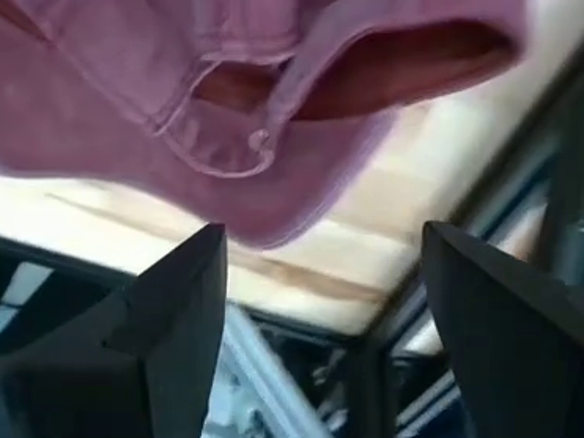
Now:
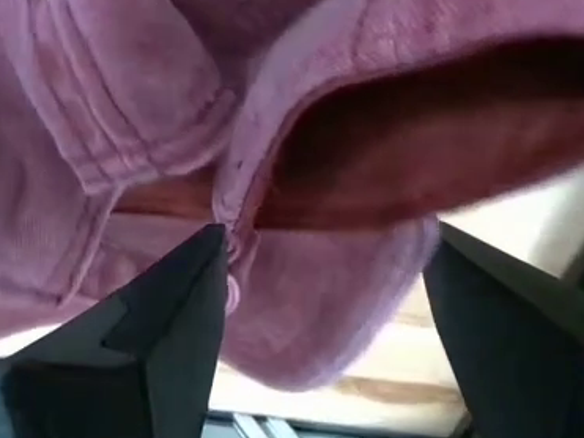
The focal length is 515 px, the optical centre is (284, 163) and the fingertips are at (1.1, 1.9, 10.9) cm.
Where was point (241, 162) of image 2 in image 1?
[303, 74]
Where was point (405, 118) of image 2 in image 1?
[394, 52]
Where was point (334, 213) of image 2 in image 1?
[342, 106]
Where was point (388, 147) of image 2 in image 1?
[381, 66]
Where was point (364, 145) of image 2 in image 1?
[369, 64]
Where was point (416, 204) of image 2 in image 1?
[390, 99]
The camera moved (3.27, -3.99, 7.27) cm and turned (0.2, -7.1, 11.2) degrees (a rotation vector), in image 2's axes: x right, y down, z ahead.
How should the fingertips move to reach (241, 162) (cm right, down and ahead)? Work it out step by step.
Same point in image 1: (303, 74)
Lens distortion: small
Without the rotation = (303, 74) rotated by (-0.2, 7.1, -11.2) degrees = (349, 67)
Disparity in x = 349 − 241 = 108 px
Pixels from centre = 349 − 284 = 65 px
Depth = (focal length × move right − pixels from centre × move ahead) / disparity = (515 × 3.27 − 65 × 7.27) / 108 = (1684.05 − 472.55) / 108 = 1211.5 / 108 = 11.2 cm
Right of the camera = (x − centre x) × depth / focal length = (241 − 284) × 11.2 / 515 = -0.9 cm
Down from the camera = (y − centre y) × depth / focal length = (162 − 163) × 11.2 / 515 = 0.0 cm
From the fingertips = (right, down, depth) − fingertips = (-0.9, 0.0, 11.2) − (1.1, 1.9, 10.9) = (-2.0, -1.9, 0.3) cm
Between the fingers? maybe
